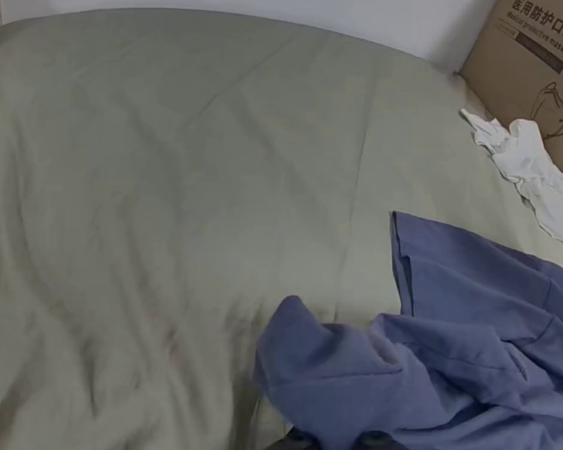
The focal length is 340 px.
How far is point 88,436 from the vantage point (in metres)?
0.170

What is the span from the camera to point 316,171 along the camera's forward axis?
0.384 m

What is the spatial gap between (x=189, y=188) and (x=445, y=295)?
267 mm

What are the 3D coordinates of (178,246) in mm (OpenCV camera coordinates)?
(-88, 16, 283)

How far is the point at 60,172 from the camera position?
0.322 m

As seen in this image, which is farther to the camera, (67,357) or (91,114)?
(91,114)

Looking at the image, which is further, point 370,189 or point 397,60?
point 397,60

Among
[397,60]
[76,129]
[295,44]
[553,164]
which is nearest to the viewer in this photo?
[76,129]

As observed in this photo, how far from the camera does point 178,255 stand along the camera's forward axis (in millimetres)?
277

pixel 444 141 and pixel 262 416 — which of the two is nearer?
pixel 262 416

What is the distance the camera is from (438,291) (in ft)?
0.954

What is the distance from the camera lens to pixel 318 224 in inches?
12.90

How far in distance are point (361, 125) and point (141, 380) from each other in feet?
1.412

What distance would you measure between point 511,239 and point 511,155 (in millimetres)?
227

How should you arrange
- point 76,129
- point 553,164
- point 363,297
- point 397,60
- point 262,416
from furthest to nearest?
point 397,60 > point 553,164 > point 76,129 > point 363,297 > point 262,416

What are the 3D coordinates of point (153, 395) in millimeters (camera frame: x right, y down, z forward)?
(-89, 109, 198)

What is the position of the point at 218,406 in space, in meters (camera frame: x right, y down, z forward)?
(-0.045, 0.117, 0.201)

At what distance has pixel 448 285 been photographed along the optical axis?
0.294 m

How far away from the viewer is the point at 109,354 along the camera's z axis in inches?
8.30

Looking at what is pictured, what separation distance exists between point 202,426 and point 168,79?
0.481 metres

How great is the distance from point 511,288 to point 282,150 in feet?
0.984

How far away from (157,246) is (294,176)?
0.166 metres

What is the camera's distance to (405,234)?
0.339 m
